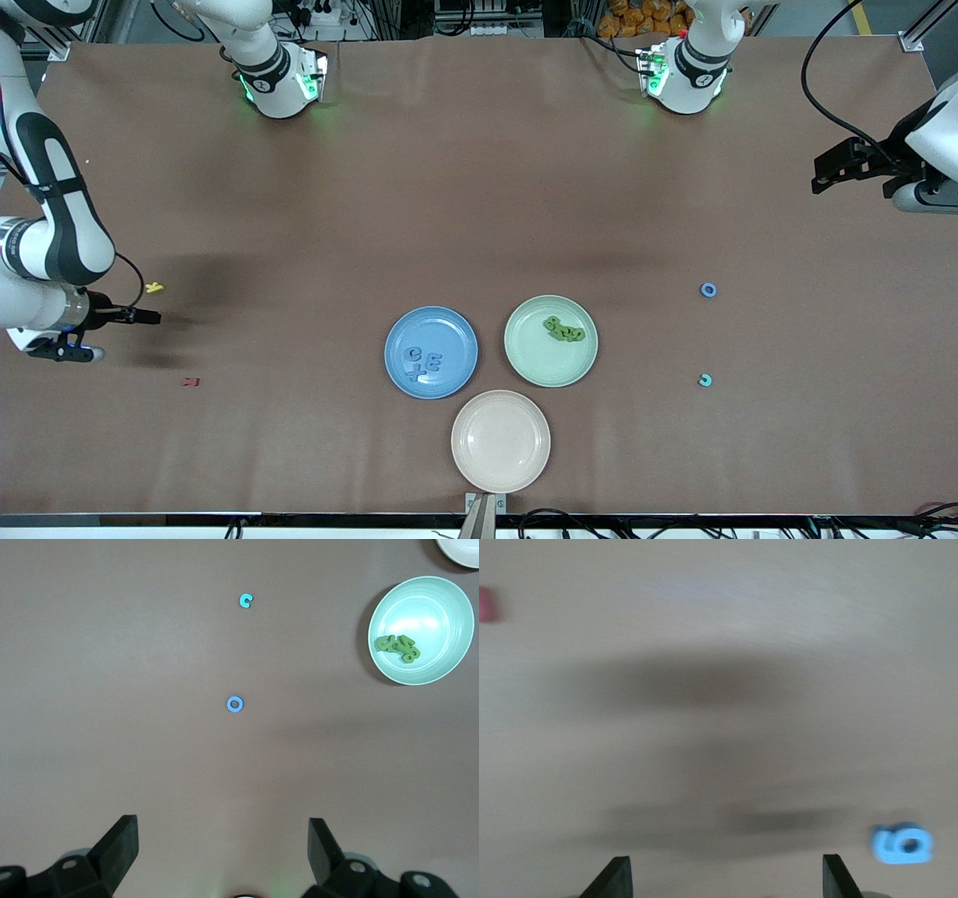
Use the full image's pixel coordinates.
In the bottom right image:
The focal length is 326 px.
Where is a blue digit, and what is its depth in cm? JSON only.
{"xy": [902, 843], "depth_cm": 20.5}
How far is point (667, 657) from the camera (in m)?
0.17
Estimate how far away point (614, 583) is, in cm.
16.2
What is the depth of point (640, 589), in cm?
16.3
